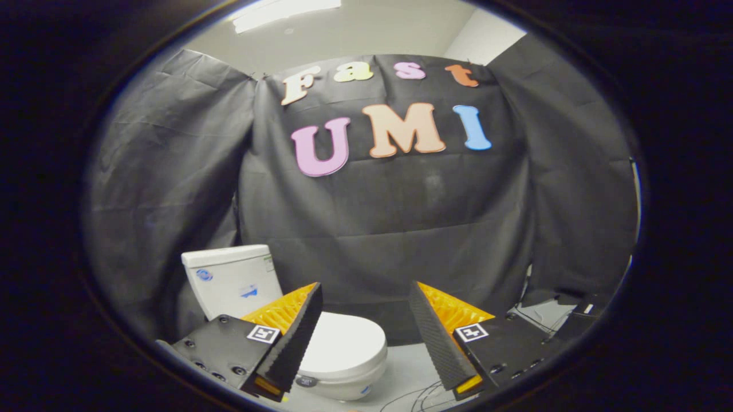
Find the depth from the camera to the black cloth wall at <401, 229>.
roughly 786 mm

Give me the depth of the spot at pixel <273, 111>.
roughly 825 mm

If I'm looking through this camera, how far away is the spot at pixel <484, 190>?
roughly 755 mm

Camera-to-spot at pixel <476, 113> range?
roughly 742 mm

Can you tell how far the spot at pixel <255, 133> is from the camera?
roughly 818 mm

